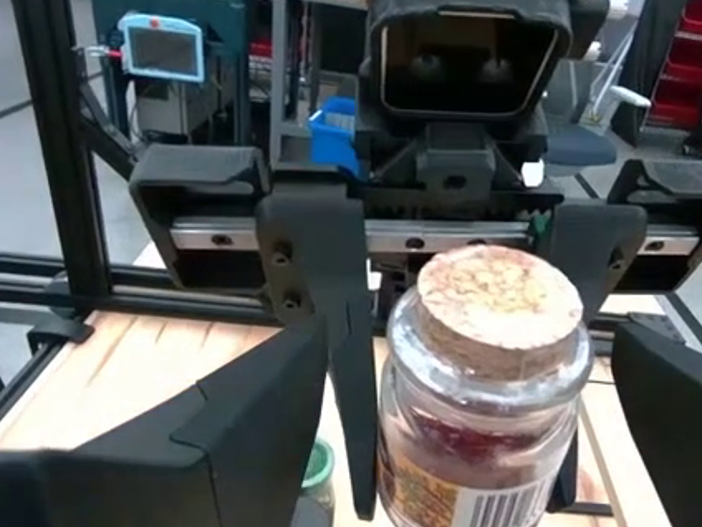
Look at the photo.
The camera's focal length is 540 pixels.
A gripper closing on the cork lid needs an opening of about 3.0 centimeters.
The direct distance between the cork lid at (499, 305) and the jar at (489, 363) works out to 1.1 centimeters.
